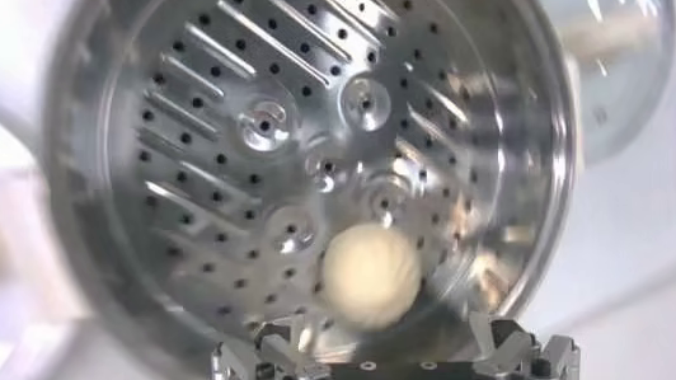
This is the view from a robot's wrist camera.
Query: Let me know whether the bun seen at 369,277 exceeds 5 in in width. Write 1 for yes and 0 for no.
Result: 0
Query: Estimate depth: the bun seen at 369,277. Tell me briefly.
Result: The bun seen at 369,277 is at a depth of 11.1 in.
